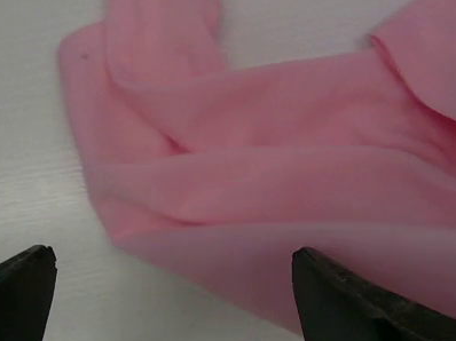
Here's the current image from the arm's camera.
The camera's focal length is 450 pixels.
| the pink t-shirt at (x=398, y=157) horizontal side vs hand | right |
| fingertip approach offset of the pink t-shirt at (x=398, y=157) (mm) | 102 |
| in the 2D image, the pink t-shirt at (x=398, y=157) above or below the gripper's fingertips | above |
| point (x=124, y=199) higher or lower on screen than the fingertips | higher |
